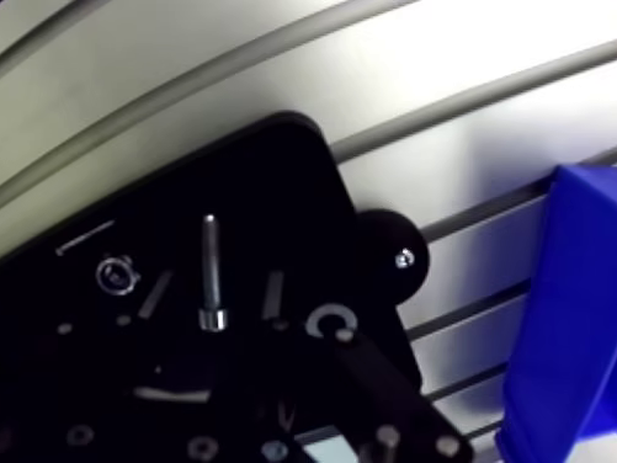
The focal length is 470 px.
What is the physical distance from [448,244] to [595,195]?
7.1 centimetres

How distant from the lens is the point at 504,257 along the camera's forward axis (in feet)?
0.691

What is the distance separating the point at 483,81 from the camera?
0.174 meters

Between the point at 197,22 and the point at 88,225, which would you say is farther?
the point at 88,225

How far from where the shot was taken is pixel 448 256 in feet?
0.686

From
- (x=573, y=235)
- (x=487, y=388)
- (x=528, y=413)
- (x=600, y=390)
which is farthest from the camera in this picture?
(x=487, y=388)

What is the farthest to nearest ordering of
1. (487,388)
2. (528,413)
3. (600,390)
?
(487,388), (528,413), (600,390)

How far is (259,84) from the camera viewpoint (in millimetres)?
173

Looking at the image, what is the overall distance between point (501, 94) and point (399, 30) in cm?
5.3

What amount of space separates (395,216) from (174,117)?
98 millimetres

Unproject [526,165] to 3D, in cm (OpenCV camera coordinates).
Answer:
(9.6, -2.9, 19.0)

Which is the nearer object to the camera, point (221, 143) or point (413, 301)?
point (221, 143)

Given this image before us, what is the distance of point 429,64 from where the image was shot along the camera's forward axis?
0.561 feet

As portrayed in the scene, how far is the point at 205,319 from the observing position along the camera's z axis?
0.194 m

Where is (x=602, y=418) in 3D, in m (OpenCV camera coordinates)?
(0.182, 0.114, 0.233)

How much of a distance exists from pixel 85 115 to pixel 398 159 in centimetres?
12.9

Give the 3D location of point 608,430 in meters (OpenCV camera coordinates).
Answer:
(0.185, 0.121, 0.227)

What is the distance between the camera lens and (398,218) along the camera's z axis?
0.193 metres

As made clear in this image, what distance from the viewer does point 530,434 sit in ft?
0.672

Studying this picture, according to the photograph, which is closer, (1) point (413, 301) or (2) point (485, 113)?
(2) point (485, 113)

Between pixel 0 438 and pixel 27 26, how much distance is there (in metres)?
0.155

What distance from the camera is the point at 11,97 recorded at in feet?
0.547

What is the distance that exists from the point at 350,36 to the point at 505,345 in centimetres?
17.6
